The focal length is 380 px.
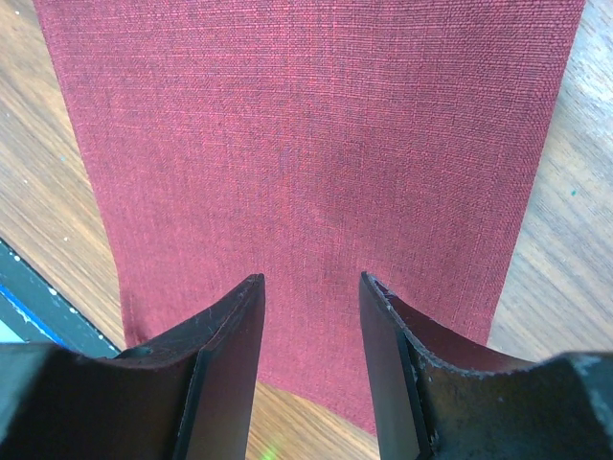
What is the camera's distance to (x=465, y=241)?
17.0cm

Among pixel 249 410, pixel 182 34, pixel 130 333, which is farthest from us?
pixel 130 333

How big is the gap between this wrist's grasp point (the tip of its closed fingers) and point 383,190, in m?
0.06

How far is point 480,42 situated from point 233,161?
124 millimetres

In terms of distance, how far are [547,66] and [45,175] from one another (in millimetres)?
302

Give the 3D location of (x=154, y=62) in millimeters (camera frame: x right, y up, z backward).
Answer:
(-80, 87, -188)

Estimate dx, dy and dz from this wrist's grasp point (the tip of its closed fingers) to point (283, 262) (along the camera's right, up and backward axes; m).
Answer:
(-0.016, 0.003, -0.066)

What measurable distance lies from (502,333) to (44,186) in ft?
1.02

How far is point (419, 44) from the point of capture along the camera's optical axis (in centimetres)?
14.2

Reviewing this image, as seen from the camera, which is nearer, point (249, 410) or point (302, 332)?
point (249, 410)

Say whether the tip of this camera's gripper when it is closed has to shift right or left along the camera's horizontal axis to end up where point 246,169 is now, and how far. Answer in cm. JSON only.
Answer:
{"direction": "left", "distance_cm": 3.4}

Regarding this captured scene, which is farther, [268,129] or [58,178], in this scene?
[58,178]

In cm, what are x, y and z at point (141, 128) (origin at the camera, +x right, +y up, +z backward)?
(-9.7, 6.0, -21.0)

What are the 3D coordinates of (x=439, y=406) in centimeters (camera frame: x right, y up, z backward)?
(1.9, -2.6, -5.7)

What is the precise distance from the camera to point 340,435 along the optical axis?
27.1cm

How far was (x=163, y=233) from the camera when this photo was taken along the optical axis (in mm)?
243

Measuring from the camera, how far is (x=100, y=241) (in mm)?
274

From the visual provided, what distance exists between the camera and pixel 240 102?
0.18m

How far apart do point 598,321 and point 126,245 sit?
276mm

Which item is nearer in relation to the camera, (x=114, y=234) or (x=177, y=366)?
(x=177, y=366)

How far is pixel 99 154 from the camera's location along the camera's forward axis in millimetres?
232

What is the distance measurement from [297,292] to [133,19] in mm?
165

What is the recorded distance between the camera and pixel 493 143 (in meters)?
0.15

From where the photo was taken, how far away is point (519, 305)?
17.4 cm

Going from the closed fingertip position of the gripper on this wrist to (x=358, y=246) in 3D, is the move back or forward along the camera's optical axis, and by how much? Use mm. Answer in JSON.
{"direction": "forward", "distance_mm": 43}

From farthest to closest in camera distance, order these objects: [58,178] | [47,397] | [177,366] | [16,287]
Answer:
[16,287], [58,178], [177,366], [47,397]

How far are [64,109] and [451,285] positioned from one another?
244mm
